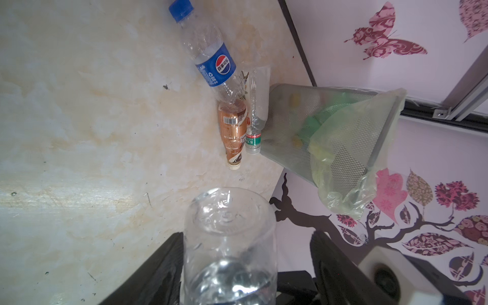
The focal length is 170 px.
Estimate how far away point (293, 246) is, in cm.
70.4
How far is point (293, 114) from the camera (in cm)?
40.8
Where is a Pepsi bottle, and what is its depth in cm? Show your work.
Pixel: (202, 39)
Opposite edges: (191, 58), (223, 40)
Apparent span = √((223 − 191)² + (58 − 40)²) = 37 px
True span ≈ 5.5 cm
Depth = focal length × true span ÷ apparent span = 170 × 5.5 ÷ 37 = 25.3 cm
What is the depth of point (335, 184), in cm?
30.8
